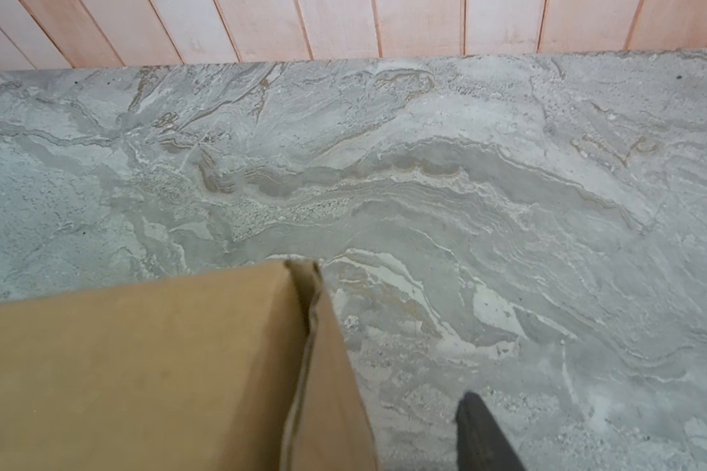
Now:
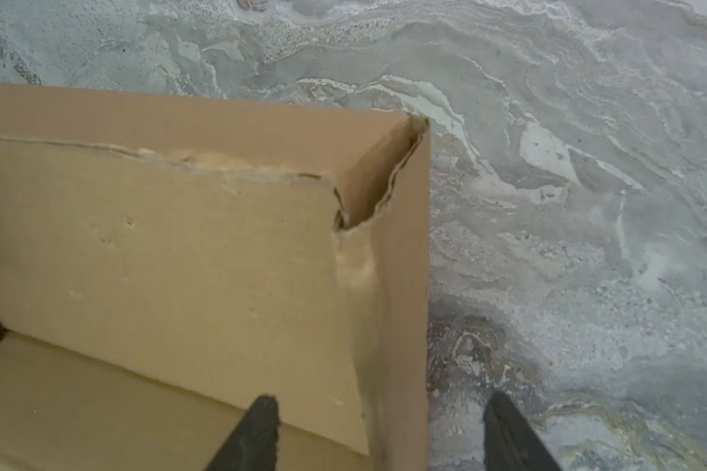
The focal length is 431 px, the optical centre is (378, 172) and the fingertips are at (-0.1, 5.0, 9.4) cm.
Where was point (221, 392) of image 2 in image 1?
out of view
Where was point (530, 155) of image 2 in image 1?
[483, 314]
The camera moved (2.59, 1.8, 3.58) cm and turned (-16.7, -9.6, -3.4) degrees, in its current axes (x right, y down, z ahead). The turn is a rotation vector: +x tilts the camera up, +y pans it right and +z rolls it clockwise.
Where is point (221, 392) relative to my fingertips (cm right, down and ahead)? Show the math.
Match in image 1: out of view, so can't triangulate
Depth by eye: about 21.1 cm
Right of the camera: about -7.7 cm
Down from the camera: about 10.1 cm
Offset = (right, down, depth) - fingertips = (-7.7, 10.1, 21.1) - (-0.1, 5.0, 9.4) = (-7.6, 5.1, 11.7) cm
Between the fingers? no
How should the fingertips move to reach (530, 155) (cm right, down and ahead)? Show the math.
Match in image 1: (483, 314)
Lens distortion: small, but non-square pixels can throw off triangulation
Depth by eye: about 22.3 cm
Right of the camera = (x - centre x) * depth / focal length = (530 - 378) * 22.3 / 431 = 7.9 cm
Down from the camera = (y - centre y) * depth / focal length = (155 - 172) * 22.3 / 431 = -0.9 cm
Offset = (right, down, depth) - fingertips = (7.9, -0.9, 22.3) - (-0.1, 5.0, 9.4) = (8.0, -5.9, 12.9) cm
Between the fingers? no
